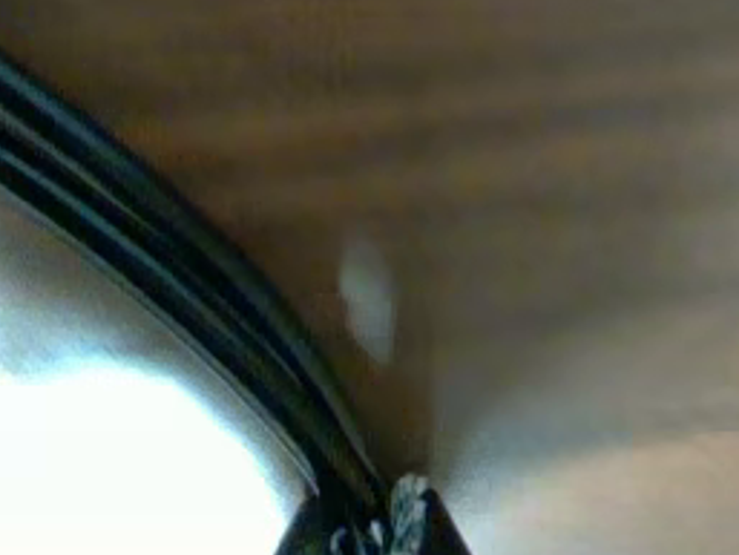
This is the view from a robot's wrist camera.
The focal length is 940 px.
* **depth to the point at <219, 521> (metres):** 0.099
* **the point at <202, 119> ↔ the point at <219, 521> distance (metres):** 0.045
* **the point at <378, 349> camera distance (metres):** 0.089
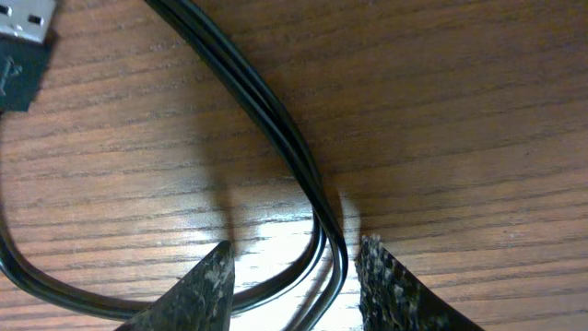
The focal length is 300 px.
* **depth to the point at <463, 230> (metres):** 0.097
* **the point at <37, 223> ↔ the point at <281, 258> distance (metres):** 0.084
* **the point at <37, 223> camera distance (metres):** 0.100
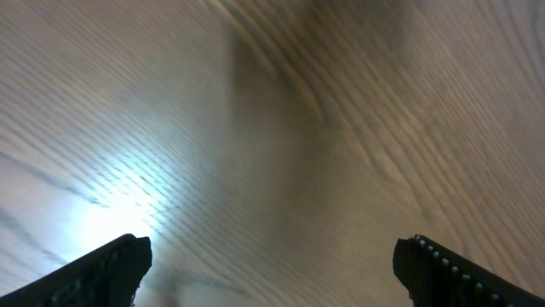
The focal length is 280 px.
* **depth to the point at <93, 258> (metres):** 0.074
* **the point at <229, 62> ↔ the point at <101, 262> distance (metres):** 0.194
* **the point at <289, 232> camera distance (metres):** 0.280
